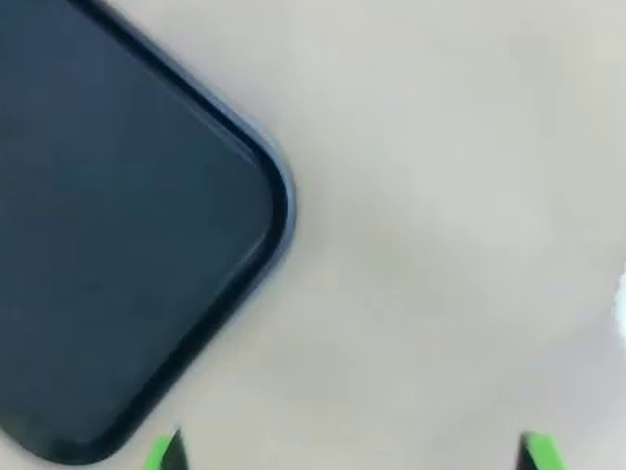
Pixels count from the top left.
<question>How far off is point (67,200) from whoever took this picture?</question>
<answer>The camera is 34.1 cm from point (67,200).</answer>
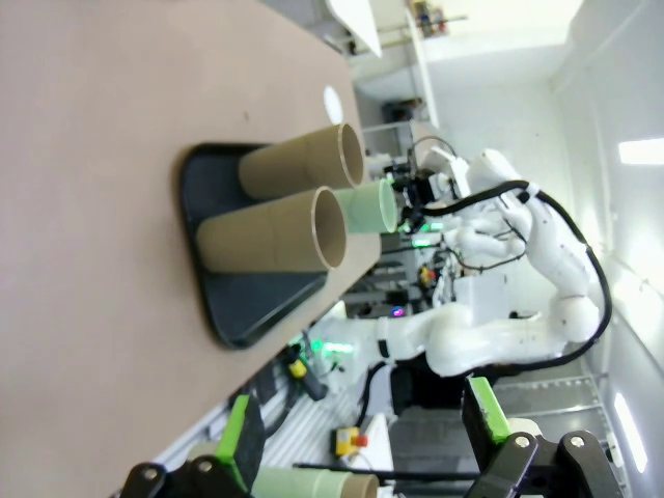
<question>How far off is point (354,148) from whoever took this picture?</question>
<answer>The camera is 50.1 cm from point (354,148).</answer>
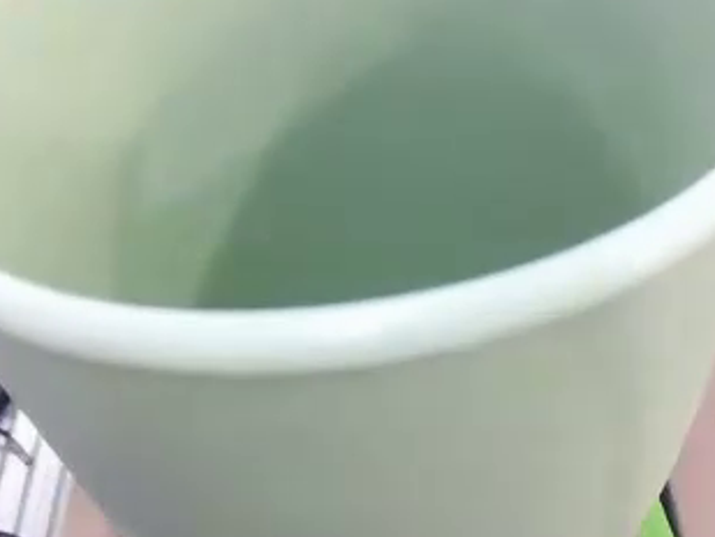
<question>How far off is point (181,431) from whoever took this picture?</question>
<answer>The camera is 5.8 cm from point (181,431).</answer>
